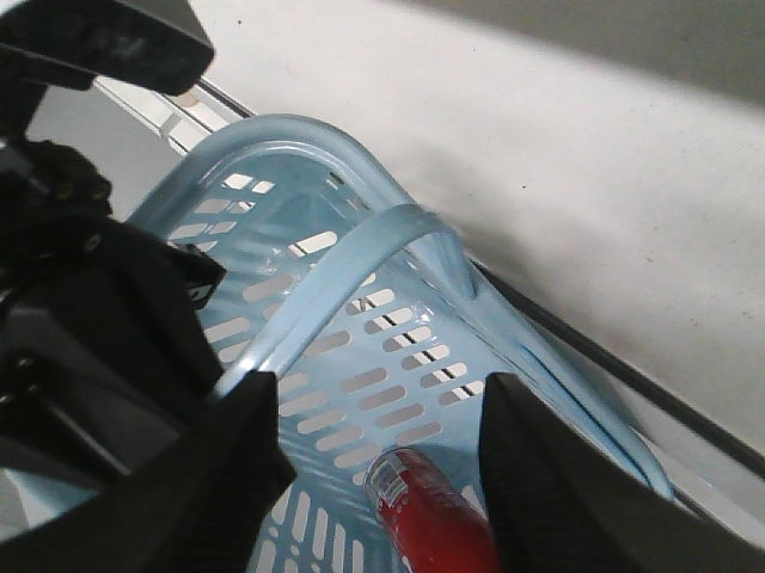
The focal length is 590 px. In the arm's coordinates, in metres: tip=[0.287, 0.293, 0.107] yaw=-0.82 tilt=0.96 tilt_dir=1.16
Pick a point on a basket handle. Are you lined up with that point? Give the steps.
Basket handle: at (371, 244)
Going straight down, the gripper lands at: (562, 499)
Offset right in the image ≈ -0.002 m
Offset up in the image ≈ 0.040 m
Image right, in the arm's axes = (cos(yaw), sin(yaw)) = (cos(-0.82), sin(-0.82)) = (0.682, -0.731)
Image up, in the arm's axes = (-sin(yaw), cos(yaw)) = (0.731, 0.682)
Move = offset right × image right + offset up × image up = -0.002 × (0.682, -0.731) + 0.040 × (0.731, 0.682) = (0.028, 0.029) m
Goal = tip + move = (0.287, 0.293) + (0.028, 0.029) = (0.315, 0.322) m
Length of the move = √(0.028² + 0.029²) = 0.040 m
Lined up (within 0.02 m)? 0.040 ≥ 0.02, so no
